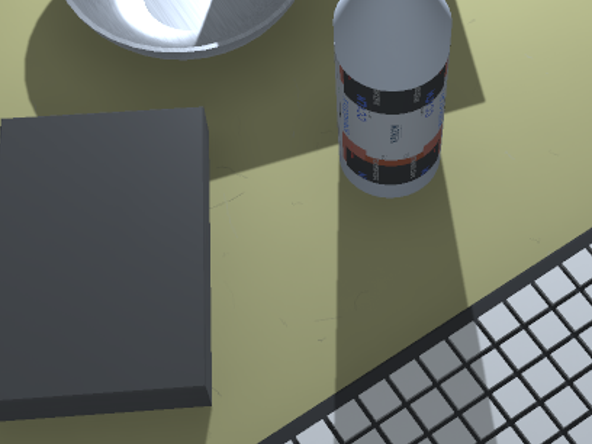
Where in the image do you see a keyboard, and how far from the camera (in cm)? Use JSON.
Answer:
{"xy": [489, 438], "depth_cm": 64.5}

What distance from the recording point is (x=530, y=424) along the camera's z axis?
644 millimetres

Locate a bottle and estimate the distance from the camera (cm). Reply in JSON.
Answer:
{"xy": [391, 66], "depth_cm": 61.6}

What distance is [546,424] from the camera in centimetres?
64.3

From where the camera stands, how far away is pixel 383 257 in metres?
0.712

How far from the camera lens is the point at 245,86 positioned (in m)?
0.770

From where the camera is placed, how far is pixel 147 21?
0.791 m

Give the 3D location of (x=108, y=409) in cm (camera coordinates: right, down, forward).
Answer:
(-9.6, 9.6, 67.2)

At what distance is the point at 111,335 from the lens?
2.189ft

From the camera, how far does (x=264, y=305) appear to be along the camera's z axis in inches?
27.64

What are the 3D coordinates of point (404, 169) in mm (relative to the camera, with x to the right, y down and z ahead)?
(59, -29, 702)

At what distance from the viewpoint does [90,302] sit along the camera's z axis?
677 mm
